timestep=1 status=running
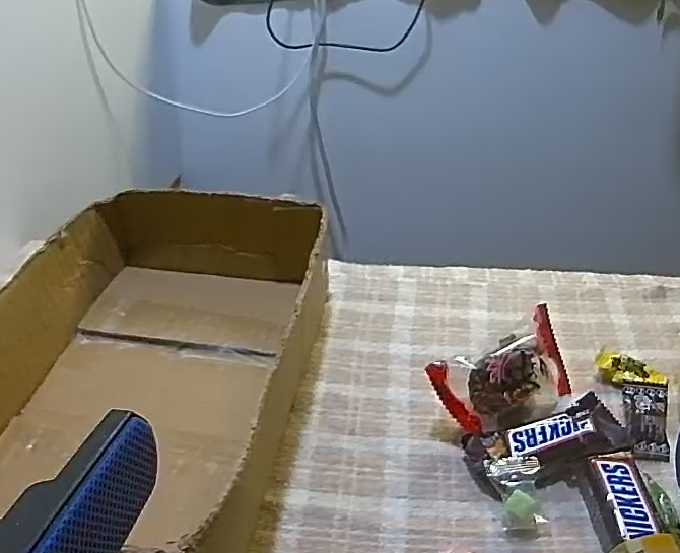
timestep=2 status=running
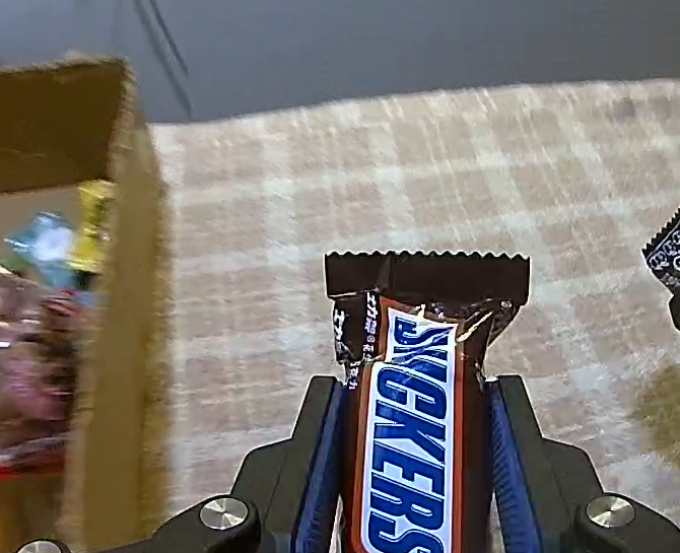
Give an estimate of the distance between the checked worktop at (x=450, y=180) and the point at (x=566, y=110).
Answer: Just about 8.7cm.
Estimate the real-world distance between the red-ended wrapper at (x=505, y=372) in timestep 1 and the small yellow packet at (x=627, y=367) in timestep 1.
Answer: I'd say 9.1cm.
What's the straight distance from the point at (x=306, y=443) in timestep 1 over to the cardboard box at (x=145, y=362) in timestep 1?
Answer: It's about 11.3cm.
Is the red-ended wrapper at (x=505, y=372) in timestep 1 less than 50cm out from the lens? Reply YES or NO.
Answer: YES
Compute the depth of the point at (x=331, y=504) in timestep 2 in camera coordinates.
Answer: 9.9cm or so.
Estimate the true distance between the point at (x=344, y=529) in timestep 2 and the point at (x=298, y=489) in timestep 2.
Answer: About 1.9cm, straight-line.
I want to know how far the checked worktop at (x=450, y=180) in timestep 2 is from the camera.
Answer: Estimated at 27.1cm.
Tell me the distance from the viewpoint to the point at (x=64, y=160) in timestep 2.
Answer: The point at (x=64, y=160) in timestep 2 sits about 26.0cm away.
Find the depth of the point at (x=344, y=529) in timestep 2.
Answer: About 10.2cm from the camera.
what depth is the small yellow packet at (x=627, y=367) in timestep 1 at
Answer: Roughly 34.2cm.
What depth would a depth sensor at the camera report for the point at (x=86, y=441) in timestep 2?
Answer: Estimated at 13.1cm.
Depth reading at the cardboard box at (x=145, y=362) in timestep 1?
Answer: The depth is 36.2cm.
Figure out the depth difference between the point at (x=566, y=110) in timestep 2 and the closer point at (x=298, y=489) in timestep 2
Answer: Close to 21.4cm.
